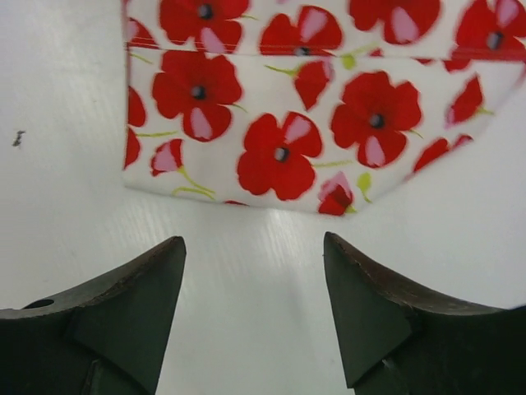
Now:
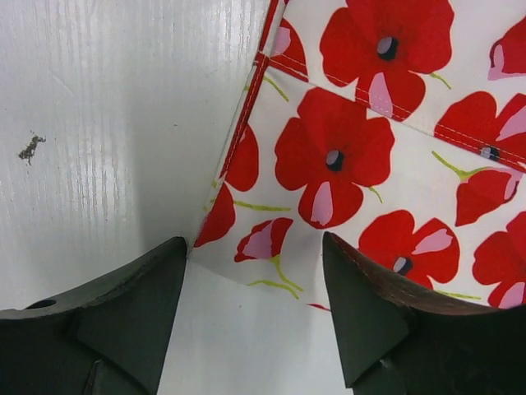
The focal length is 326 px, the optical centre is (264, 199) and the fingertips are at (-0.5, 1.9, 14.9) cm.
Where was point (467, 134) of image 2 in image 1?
[281, 45]
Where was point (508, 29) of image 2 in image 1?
out of view
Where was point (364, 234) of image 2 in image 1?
[245, 140]
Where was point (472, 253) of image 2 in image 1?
[329, 128]
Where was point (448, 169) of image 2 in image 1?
[280, 73]
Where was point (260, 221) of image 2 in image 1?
[159, 144]
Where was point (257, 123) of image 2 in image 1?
[135, 83]
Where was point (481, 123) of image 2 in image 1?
[287, 34]
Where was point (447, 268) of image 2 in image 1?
[314, 145]
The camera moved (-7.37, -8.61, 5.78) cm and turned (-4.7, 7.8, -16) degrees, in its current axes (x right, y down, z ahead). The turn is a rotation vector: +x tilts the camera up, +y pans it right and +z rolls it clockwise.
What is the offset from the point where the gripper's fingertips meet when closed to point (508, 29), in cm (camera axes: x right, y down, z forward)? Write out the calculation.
In image 1: out of view, so can't triangulate
Depth by eye ≈ 13.8 cm
Right of the camera ≈ 10.5 cm
Down from the camera ≈ -7.3 cm
Offset = (right, down, depth) - fingertips = (10.5, -7.3, 13.8) - (-0.5, 1.9, 14.9) = (11.0, -9.2, -1.1) cm
Between the fingers? no
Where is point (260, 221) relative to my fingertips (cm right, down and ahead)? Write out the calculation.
In image 1: (159, 144)
Lens distortion: small
With the camera's turn undone = (159, 144) rotated by (4.7, -7.8, 16) degrees = (130, 77)
Disparity in y = 77 - 221 = -144 px
Pixels from centre = 77 - 199 = -122 px
Depth = (focal length · move down - pixels from centre · move ahead) / disparity = (326 · (-8.61) - (-122) · 5.78) / (-144) = (-2806.86 - (-705.16)) / (-144) = -2101.7 / (-144) = 14.6 cm
Right of the camera = (x - centre x) · depth / focal length = (260 - 264) · 14.6 / 326 = -0.2 cm
Down from the camera = (y - centre y) · depth / focal length = (221 - 199) · 14.6 / 326 = 1.0 cm
Offset = (right, down, depth) - fingertips = (-0.2, 1.0, 14.6) - (-0.5, 1.9, 14.9) = (0.3, -0.9, -0.3) cm
Between the fingers? maybe
